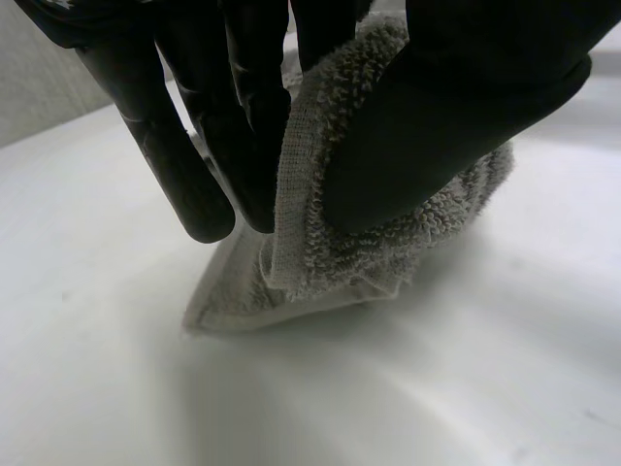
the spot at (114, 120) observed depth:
60.0 cm
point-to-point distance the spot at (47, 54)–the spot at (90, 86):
7.3 cm
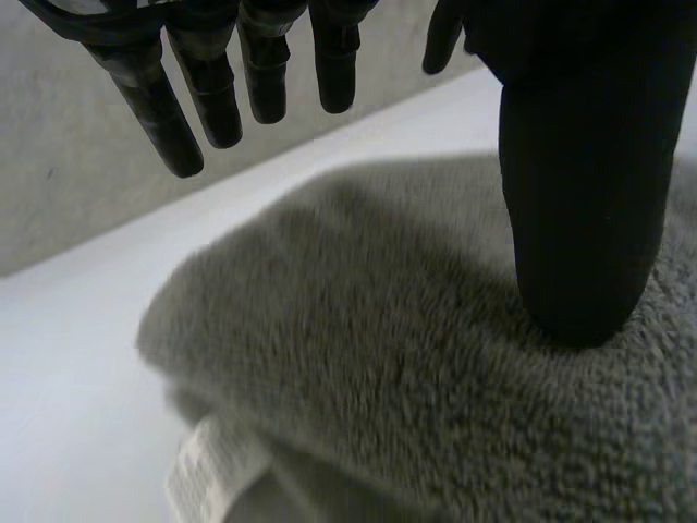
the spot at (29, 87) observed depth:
52.8 cm
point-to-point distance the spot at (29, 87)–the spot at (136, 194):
17.3 cm
